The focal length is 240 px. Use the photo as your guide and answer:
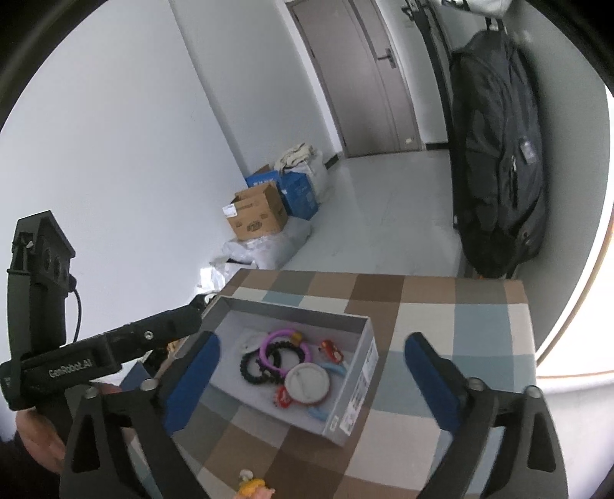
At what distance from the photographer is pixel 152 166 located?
821 mm

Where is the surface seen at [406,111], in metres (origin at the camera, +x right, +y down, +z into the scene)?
(0.879, -1.459, 1.746)

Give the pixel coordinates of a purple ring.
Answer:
[282,347]

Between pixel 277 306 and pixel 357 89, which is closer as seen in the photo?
pixel 277 306

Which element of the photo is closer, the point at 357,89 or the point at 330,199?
the point at 330,199

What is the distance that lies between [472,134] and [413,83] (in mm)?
2048

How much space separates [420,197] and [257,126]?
1.148m

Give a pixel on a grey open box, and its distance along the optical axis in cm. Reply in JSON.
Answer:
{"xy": [368, 345], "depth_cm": 17.3}

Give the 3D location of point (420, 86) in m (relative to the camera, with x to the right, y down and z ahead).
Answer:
(0.965, -1.625, 1.508)

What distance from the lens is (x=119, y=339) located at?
0.268ft

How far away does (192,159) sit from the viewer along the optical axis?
3.244ft

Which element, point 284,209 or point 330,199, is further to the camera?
point 330,199

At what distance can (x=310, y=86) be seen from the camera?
1.843 metres

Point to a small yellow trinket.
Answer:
(251, 488)

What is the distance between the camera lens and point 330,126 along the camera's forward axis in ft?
7.066

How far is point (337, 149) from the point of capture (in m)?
2.329

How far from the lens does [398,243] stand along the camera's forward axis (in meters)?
1.008

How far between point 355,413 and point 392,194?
4.730ft

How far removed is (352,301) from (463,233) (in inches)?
12.34

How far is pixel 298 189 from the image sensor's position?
1325 millimetres
